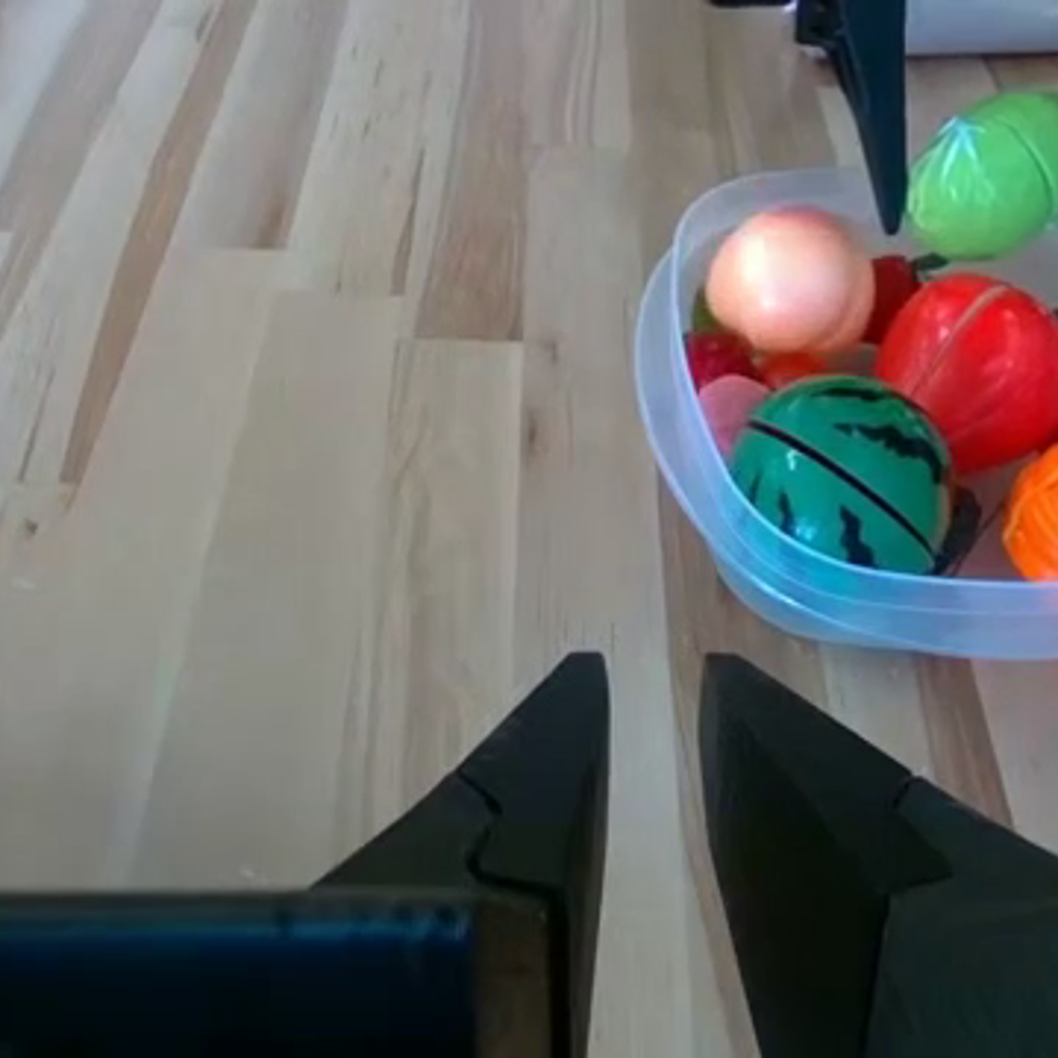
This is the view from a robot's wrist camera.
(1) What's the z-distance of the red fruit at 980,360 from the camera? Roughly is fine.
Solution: Roughly 26 centimeters from the viewpoint.
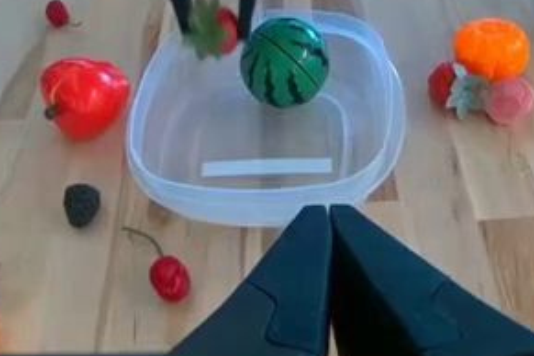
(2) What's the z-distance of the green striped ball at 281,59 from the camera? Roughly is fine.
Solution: Roughly 39 centimeters from the viewpoint.
